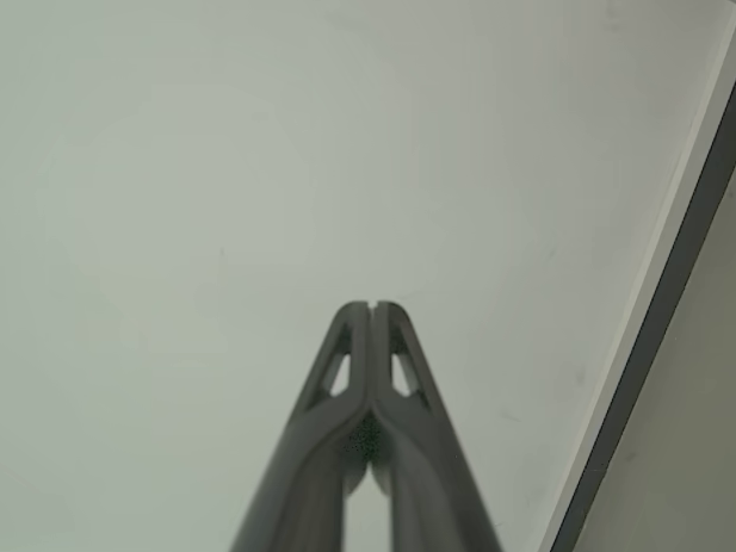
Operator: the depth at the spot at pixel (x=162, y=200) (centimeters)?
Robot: 67.8 cm.
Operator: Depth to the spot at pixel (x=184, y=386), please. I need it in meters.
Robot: 0.818 m.
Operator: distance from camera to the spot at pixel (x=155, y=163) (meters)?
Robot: 0.655 m.
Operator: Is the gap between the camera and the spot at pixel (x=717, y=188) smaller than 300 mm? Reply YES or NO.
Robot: NO.
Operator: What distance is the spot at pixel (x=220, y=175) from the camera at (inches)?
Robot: 26.2 in.
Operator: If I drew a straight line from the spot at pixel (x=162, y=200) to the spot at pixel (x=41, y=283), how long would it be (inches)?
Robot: 7.8 in.
